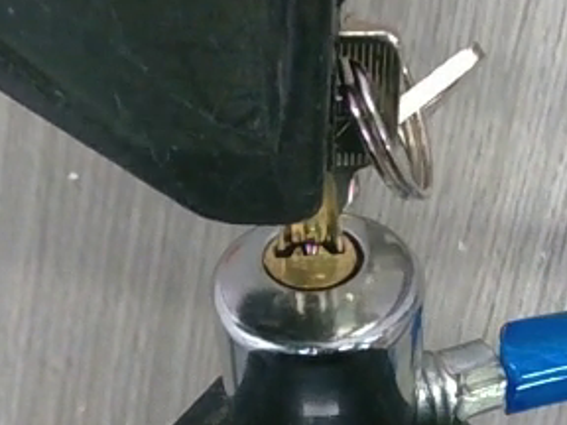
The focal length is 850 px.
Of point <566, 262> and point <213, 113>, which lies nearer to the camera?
point <213, 113>
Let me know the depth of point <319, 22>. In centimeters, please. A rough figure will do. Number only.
7
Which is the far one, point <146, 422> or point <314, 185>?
point <146, 422>
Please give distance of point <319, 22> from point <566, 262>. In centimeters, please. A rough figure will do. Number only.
14
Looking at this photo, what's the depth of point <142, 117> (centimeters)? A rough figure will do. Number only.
8
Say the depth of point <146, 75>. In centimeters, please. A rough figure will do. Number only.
7
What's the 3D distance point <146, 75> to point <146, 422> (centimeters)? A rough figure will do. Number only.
17
